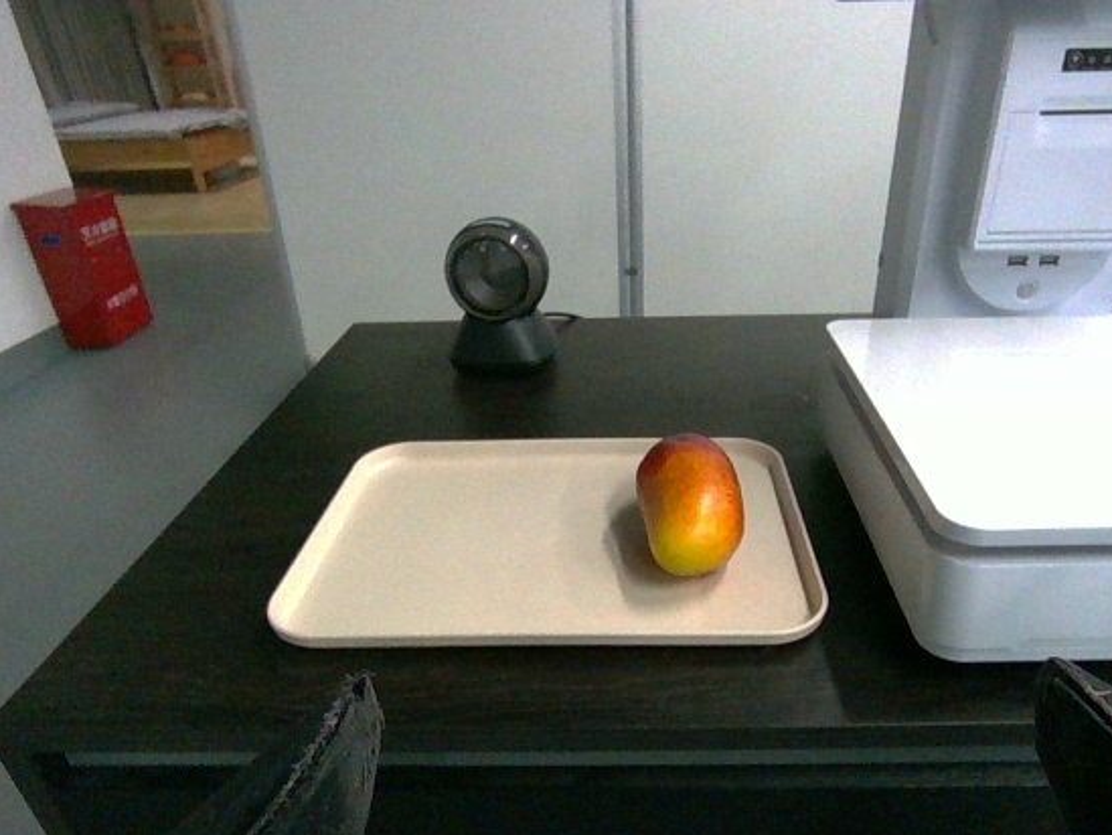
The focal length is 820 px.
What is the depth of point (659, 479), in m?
0.468
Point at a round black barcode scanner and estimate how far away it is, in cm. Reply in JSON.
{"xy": [497, 294], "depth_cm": 72.6}
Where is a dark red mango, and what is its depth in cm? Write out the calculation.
Location: (691, 507)
Opposite edges: (640, 516), (742, 495)
Span in pixels = sqrt((742 - 640)^2 + (516 - 495)^2) = 104 px
Physical span ≈ 5.8 cm
Distance from the camera = focal length * physical span / span in pixels = 820 * 5.8 / 104 = 45.7 cm
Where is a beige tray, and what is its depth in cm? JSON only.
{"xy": [470, 550], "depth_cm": 50.0}
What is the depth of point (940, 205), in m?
0.619
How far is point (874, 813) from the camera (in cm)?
39.4
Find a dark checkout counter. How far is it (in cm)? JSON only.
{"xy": [227, 606], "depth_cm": 46.2}
